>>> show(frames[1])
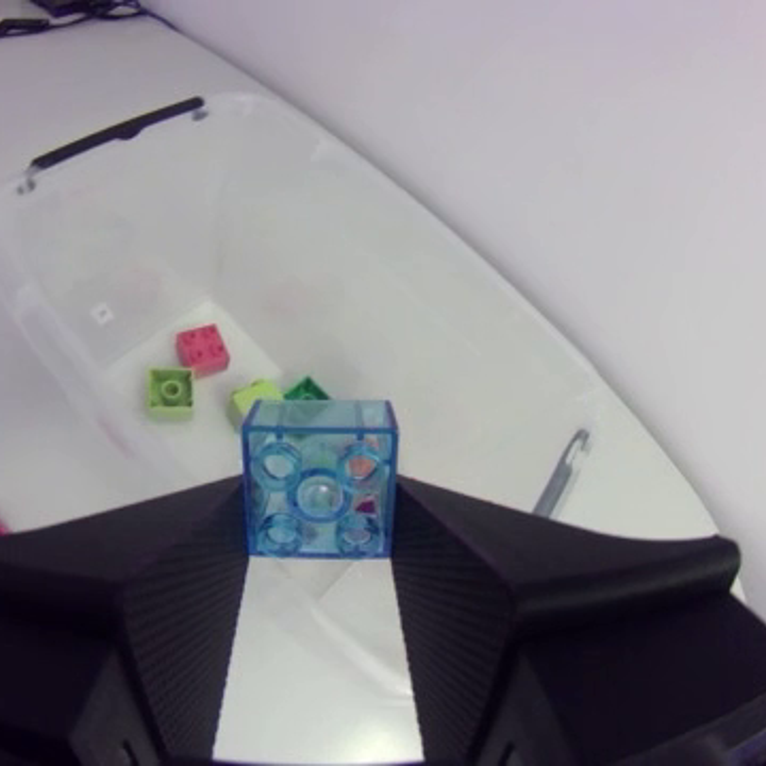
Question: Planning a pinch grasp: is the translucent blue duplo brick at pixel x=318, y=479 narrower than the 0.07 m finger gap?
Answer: Yes.

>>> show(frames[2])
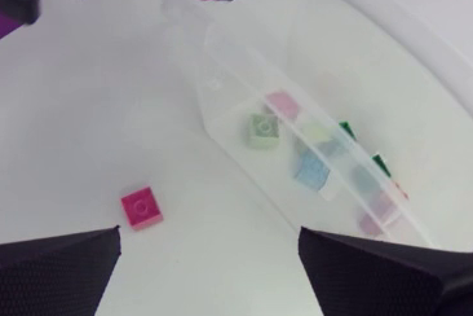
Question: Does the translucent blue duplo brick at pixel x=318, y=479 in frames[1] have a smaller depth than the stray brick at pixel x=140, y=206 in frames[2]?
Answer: Yes.

